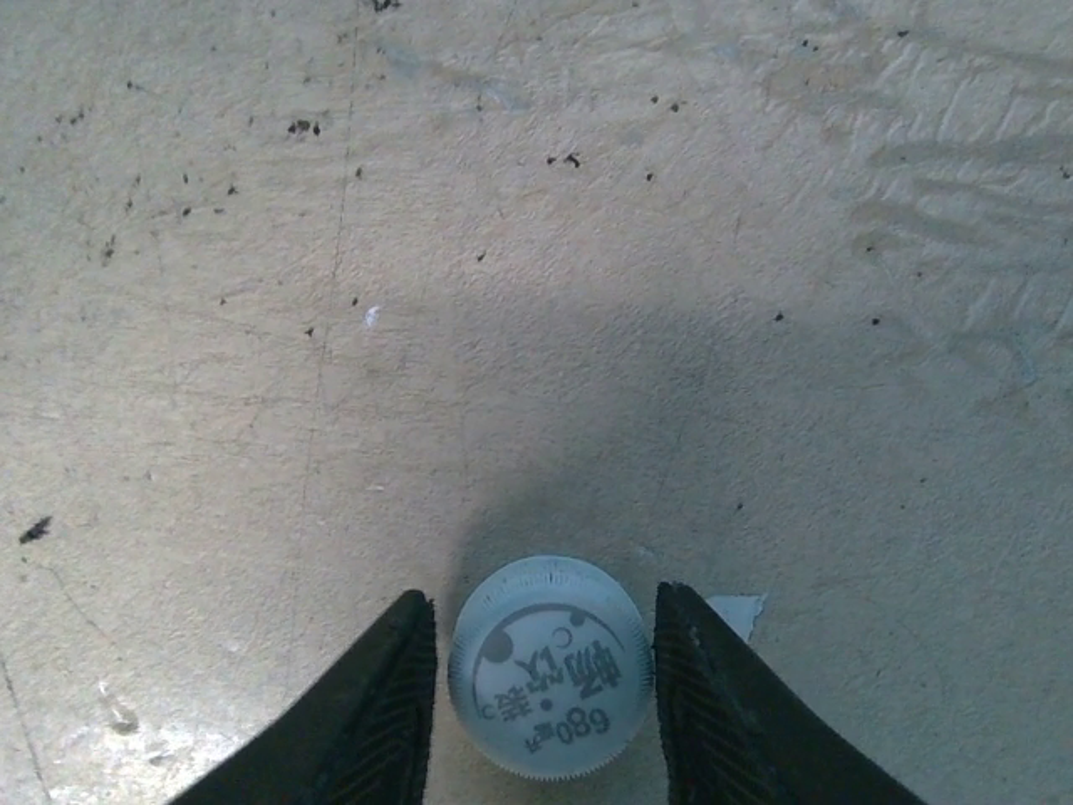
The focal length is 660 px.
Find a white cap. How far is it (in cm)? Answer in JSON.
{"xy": [549, 671], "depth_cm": 9.1}
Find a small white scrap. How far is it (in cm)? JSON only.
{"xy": [740, 611], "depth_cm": 10.4}
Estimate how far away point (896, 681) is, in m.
0.103
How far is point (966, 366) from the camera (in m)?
0.106
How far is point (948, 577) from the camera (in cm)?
10.4
